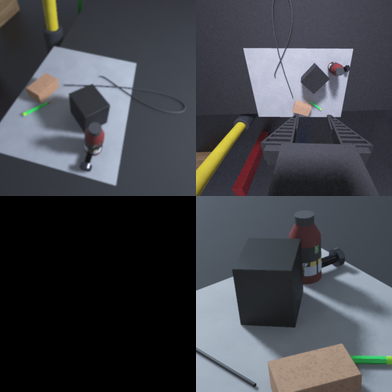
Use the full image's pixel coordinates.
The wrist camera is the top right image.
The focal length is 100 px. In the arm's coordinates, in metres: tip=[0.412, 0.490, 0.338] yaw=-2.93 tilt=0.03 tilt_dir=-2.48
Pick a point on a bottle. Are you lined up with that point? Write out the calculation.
Bottle: pixel (335, 69)
Spot straight below the gripper: (306, 69)
Error right in the picture ≈ 0.109 m
Error up in the picture ≈ 0.020 m
Picture right, in the arm's axes = (cos(yaw), sin(yaw)) = (cos(-2.93), sin(-2.93)) = (-0.978, -0.210)
Picture up, in the arm's axes = (-sin(yaw), cos(yaw)) = (0.210, -0.978)
Move = error right * picture right + error up * picture up = 0.109 * (-0.978, -0.210) + 0.020 * (0.210, -0.978) = (-0.102, -0.042) m
Target = tip + move = (0.412, 0.490) + (-0.102, -0.042) = (0.310, 0.448) m
Length of the move = sqrt((-0.102)^2 + (-0.042)^2) = 0.110 m
Lined up (within 0.02 m)? 0.110 >= 0.02, so no
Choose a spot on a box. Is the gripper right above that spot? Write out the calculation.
Box: pixel (314, 78)
Spot straight below the gripper: (306, 69)
Error right in the picture ≈ 0.027 m
Error up in the picture ≈ -0.018 m
Picture right, in the arm's axes = (cos(yaw), sin(yaw)) = (cos(-2.93), sin(-2.93)) = (-0.978, -0.210)
Picture up, in the arm's axes = (-sin(yaw), cos(yaw)) = (0.210, -0.978)
Move = error right * picture right + error up * picture up = 0.027 * (-0.978, -0.210) + (-0.018) * (0.210, -0.978) = (-0.030, 0.012) m
Target = tip + move = (0.412, 0.490) + (-0.030, 0.012) = (0.382, 0.502) m
Length of the move = sqrt((-0.030)^2 + 0.012^2) = 0.032 m
Lined up (within 0.02 m)? 0.032 >= 0.02, so no
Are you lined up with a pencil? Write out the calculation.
Pencil: pixel (314, 105)
Spot straight below the gripper: (306, 69)
Error right in the picture ≈ 0.046 m
Error up in the picture ≈ -0.187 m
Picture right, in the arm's axes = (cos(yaw), sin(yaw)) = (cos(-2.93), sin(-2.93)) = (-0.978, -0.210)
Picture up, in the arm's axes = (-sin(yaw), cos(yaw)) = (0.210, -0.978)
Move = error right * picture right + error up * picture up = 0.046 * (-0.978, -0.210) + (-0.187) * (0.210, -0.978) = (-0.084, 0.173) m
Target = tip + move = (0.412, 0.490) + (-0.084, 0.173) = (0.328, 0.663) m
Length of the move = sqrt((-0.084)^2 + 0.173^2) = 0.192 m
Lined up (within 0.02 m)? 0.192 >= 0.02, so no
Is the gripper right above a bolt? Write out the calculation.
Bolt: pixel (346, 68)
Spot straight below the gripper: (306, 69)
Error right in the picture ≈ 0.177 m
Error up in the picture ≈ 0.010 m
Picture right, in the arm's axes = (cos(yaw), sin(yaw)) = (cos(-2.93), sin(-2.93)) = (-0.978, -0.210)
Picture up, in the arm's axes = (-sin(yaw), cos(yaw)) = (0.210, -0.978)
Move = error right * picture right + error up * picture up = 0.177 * (-0.978, -0.210) + 0.010 * (0.210, -0.978) = (-0.171, -0.047) m
Target = tip + move = (0.412, 0.490) + (-0.171, -0.047) = (0.241, 0.443) m
Length of the move = sqrt((-0.171)^2 + (-0.047)^2) = 0.177 m
Lined up (within 0.02 m)? 0.177 >= 0.02, so no
